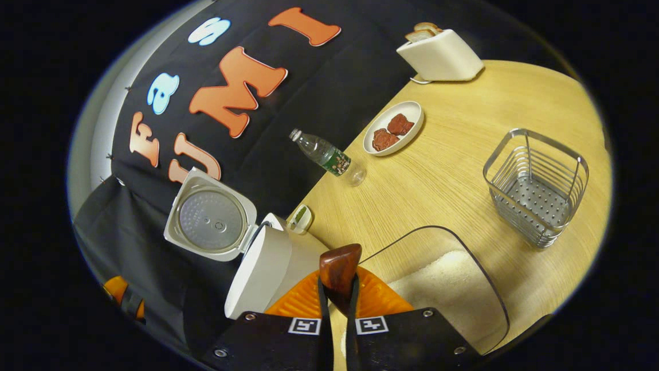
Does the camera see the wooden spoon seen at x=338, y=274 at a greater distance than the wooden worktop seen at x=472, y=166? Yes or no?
No.
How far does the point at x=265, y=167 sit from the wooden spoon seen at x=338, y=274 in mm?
718 mm.
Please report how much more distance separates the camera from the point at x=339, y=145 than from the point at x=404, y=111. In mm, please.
268 mm.
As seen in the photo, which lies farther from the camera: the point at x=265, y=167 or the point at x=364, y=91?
The point at x=265, y=167.
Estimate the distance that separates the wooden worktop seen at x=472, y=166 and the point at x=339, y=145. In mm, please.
564 mm.
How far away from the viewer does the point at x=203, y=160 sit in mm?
676 mm.
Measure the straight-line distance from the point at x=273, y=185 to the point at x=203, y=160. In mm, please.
357 mm.
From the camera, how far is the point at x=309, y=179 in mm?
802 mm.
